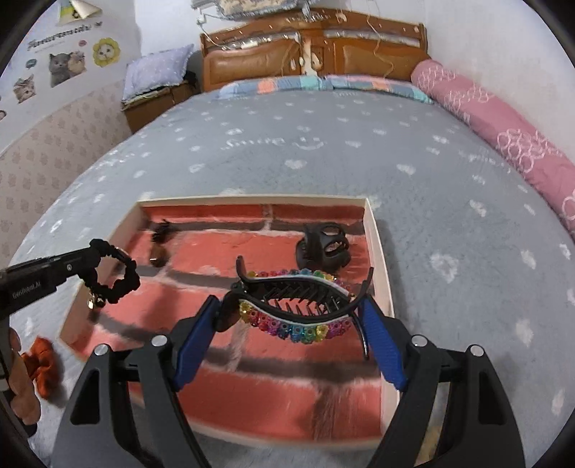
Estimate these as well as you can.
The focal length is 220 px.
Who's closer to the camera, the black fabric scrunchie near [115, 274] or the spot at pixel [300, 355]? spot at pixel [300, 355]
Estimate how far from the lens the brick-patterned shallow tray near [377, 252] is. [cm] 19.3
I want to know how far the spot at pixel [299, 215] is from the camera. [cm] 26.7
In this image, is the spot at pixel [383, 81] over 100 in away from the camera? nope
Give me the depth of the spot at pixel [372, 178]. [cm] 33.2
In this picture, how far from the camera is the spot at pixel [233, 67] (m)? 1.283
